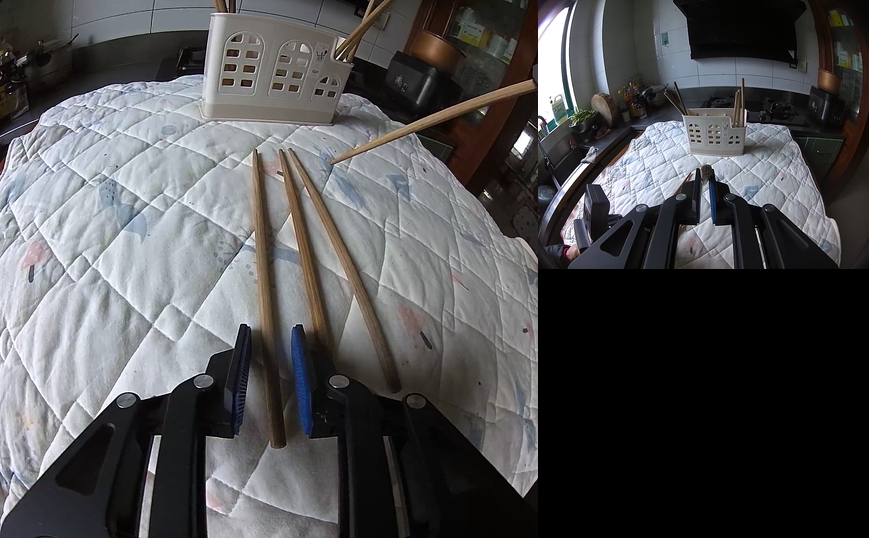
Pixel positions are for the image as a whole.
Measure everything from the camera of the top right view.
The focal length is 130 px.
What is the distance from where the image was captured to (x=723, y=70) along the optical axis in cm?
96.9

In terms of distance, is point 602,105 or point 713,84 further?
point 713,84

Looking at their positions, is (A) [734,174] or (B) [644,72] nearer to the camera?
(A) [734,174]

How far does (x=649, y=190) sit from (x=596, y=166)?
0.483m

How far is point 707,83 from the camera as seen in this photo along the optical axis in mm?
1066

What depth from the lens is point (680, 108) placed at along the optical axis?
36.7cm

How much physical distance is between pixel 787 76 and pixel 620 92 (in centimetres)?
144.6

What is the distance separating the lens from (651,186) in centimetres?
33.2

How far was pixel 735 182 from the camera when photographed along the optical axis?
328 mm

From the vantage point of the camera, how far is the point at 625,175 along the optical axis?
0.379 metres

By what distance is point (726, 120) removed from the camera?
1.161 feet

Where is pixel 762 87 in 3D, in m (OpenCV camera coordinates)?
(0.522, -0.477, 0.965)

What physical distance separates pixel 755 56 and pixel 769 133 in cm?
69.5

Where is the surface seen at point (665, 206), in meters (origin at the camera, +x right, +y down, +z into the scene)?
(-0.022, 0.039, 0.066)

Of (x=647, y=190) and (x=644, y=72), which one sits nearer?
(x=647, y=190)

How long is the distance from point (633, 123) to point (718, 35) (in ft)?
3.064

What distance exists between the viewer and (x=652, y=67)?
1.057 metres

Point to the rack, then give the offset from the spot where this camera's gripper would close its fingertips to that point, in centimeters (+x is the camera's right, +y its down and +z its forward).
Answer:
(715, 132), offset (3.5, -6.3, 25.4)
